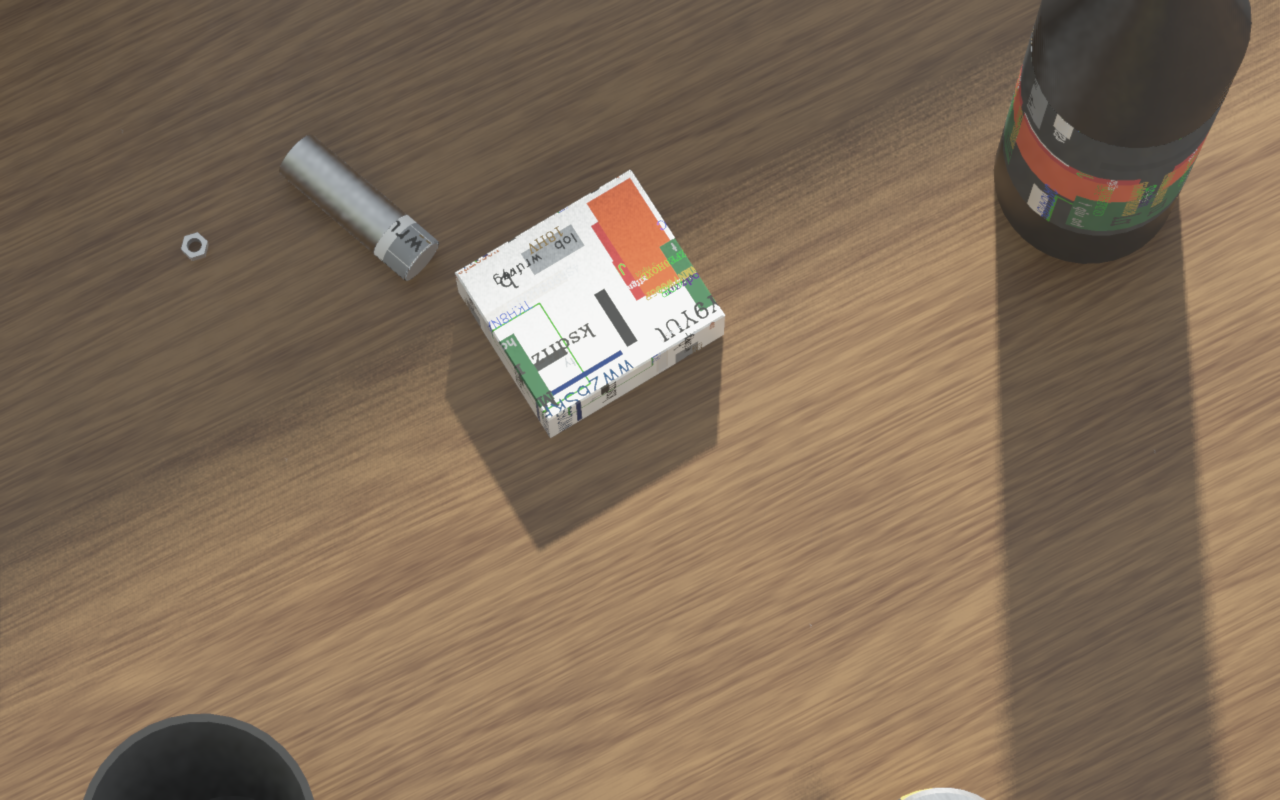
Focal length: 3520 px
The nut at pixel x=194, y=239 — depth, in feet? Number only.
4.7
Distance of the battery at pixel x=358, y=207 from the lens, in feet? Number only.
4.7
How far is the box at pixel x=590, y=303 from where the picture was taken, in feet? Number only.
4.6
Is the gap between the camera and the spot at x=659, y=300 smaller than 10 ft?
yes
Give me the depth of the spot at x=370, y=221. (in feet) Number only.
4.7
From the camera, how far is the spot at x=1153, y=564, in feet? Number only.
4.6
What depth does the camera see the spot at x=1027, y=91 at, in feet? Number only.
4.4
